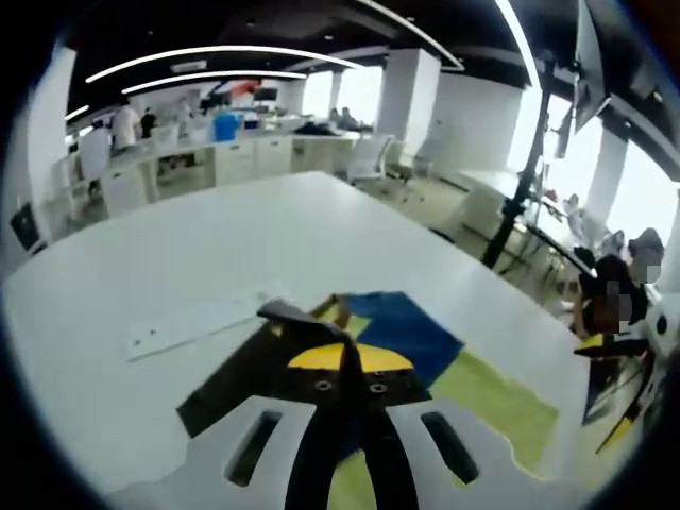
### Where along the depth axis is the spot at [269, 253], counting from the camera?
(A) 0.4 m
(B) 0.2 m
A

### Any idea how far the spot at [440, 131] is from the spot at [472, 214]?
(A) 10.5 m
(B) 2.6 m
(C) 5.2 m
(D) 1.3 m
B

### Find the real distance, not the image one, between the spot at [309, 242] and the spot at [499, 336].
(A) 0.2 m
(B) 0.8 m
(C) 0.4 m
C

### Compute the norm of the vector from the spot at [281, 159] to the spot at [329, 68].
(A) 5.1 m
(B) 9.9 m
A

### Guess how far the spot at [329, 68] is from the lens.
(A) 4.8 m
(B) 2.3 m
A

